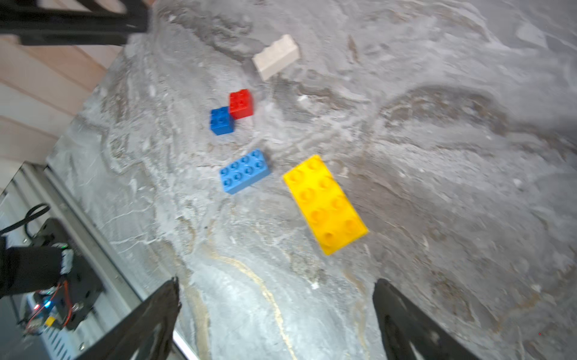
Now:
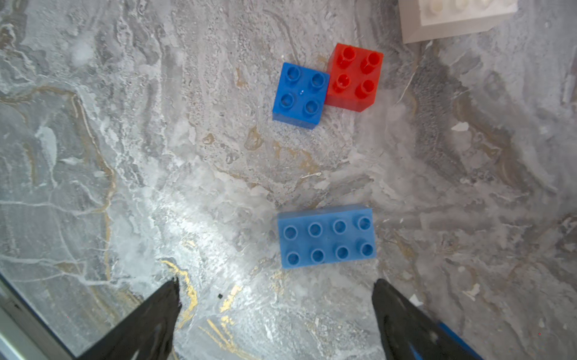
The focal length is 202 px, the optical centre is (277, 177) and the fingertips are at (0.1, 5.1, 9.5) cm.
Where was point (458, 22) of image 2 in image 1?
[275, 63]
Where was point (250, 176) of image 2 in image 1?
[211, 163]
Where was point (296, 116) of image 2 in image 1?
[219, 127]
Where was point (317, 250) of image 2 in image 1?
[235, 174]
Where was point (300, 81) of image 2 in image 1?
[217, 113]
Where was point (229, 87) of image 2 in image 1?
[197, 132]
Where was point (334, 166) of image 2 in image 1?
[247, 142]
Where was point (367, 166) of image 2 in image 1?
[262, 135]
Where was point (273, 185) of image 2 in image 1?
[222, 162]
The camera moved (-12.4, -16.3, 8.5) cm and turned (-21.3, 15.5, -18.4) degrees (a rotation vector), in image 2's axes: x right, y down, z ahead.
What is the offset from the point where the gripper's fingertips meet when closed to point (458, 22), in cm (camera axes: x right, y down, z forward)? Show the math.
Match in image 1: (275, 63)
Lens distortion: small
Corrected for the turn = (275, 63) rotated by (21.3, -15.5, 18.4) degrees = (275, -75)
Shift in x = 275 − 458 = -183 px
Pixels from centre = 275 − 277 = -2 px
Depth = (focal length × move right − pixels from centre × move ahead) ÷ shift = (202 × (-12.4) − (-2) × 8.5) ÷ (-183) = (-2504.8 − (-17)) ÷ (-183) = -2487.8 ÷ (-183) = 13.6 cm
Right of the camera ≈ 12.3 cm
Down from the camera ≈ -9.8 cm
From the fingertips = (right, down, depth) − fingertips = (12.3, -9.8, 13.6) − (0.1, 5.1, 9.5) = (12.2, -14.9, 4.1) cm
Between the fingers? no
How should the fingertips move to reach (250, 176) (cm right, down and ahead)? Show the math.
Match in image 1: (211, 163)
Lens distortion: small
Corrected for the turn = (211, 163) rotated by (21.3, -15.5, 18.4) degrees = (153, 36)
Shift in y = 36 − 176 = -140 px
Pixels from centre = 36 − 177 = -141 px
Depth = (focal length × move down − pixels from centre × move ahead) ÷ shift = (202 × (-16.3) − (-141) × 8.5) ÷ (-140) = (-3292.6 − (-1198.5)) ÷ (-140) = -2094.1 ÷ (-140) = 15.0 cm
Right of the camera = (x − centre x) × depth ÷ focal length = (250 − 277) × 15.0 ÷ 202 = -2.0 cm
Down from the camera = (y − centre y) × depth ÷ focal length = (176 − 177) × 15.0 ÷ 202 = -0.1 cm
From the fingertips = (right, down, depth) − fingertips = (-2.0, -0.1, 15.0) − (0.1, 5.1, 9.5) = (-2.1, -5.2, 5.5) cm
Between the fingers? no
